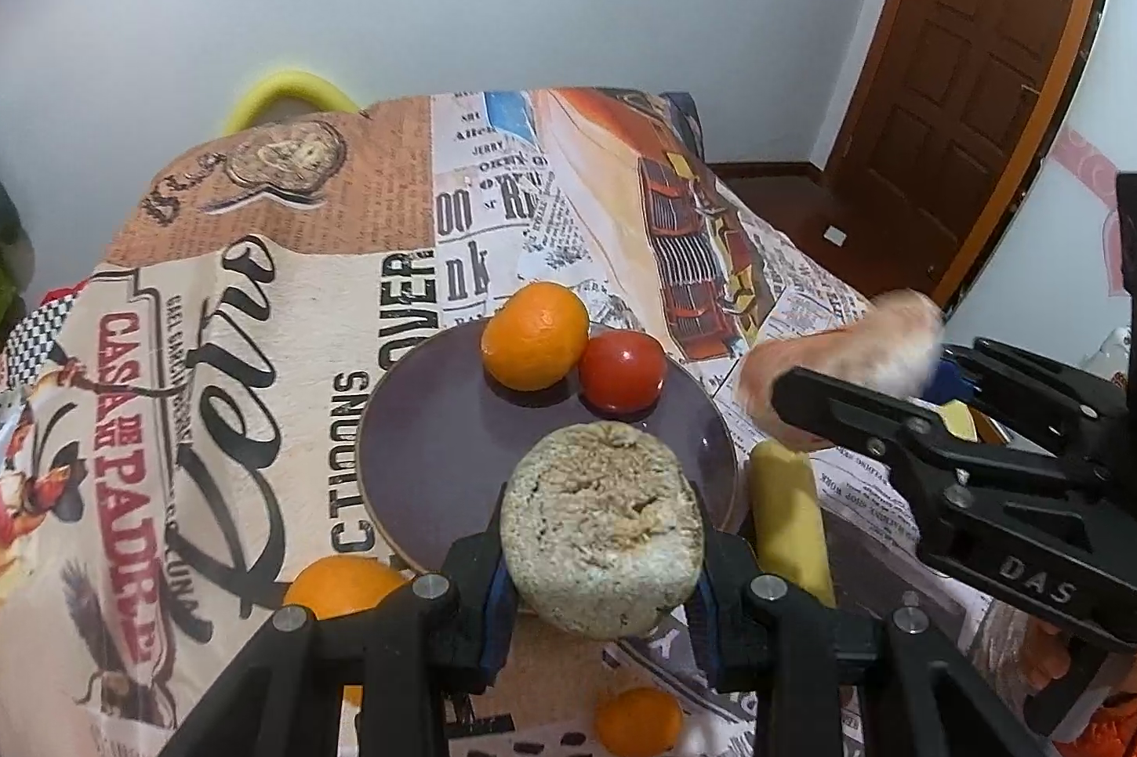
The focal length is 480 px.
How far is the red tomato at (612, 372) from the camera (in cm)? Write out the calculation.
Physical size ≈ 4.7 cm
Opposite edges: (579, 372), (665, 372)
Apparent size = 665 - 579 = 86 px
Distance from the camera = focal length × physical size / apparent size = 480 × 4.7 / 86 = 26.2 cm
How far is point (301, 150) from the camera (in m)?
0.370
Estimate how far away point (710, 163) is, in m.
1.739
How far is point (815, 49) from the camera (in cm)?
147.5
